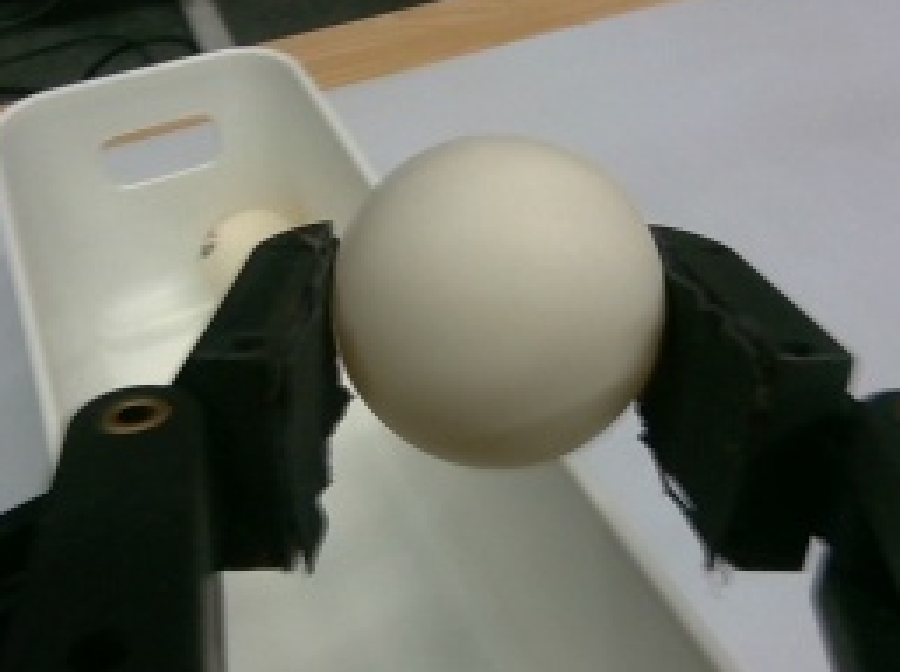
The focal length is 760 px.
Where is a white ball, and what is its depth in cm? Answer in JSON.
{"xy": [502, 271], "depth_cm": 8.5}
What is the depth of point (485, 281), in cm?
8.5
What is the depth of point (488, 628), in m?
0.22
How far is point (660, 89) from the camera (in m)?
0.41
